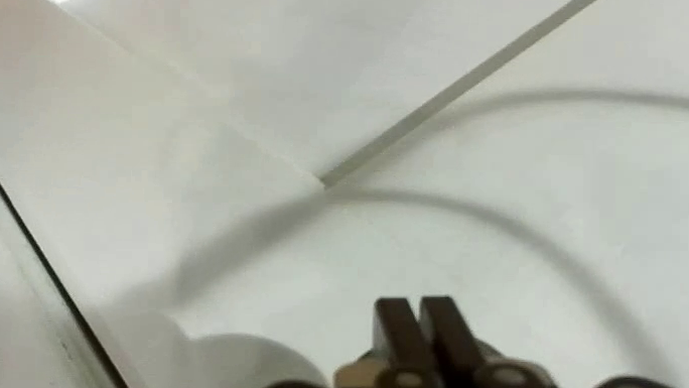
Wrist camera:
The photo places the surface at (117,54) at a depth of 0.541 metres.
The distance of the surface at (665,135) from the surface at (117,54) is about 0.382 metres.
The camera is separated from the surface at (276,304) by 0.297 metres.
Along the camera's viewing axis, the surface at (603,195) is 0.292 metres out.
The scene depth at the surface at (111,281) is 0.339 metres.
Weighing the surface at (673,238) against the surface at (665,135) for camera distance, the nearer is the surface at (673,238).
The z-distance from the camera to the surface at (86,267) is 0.353 metres.
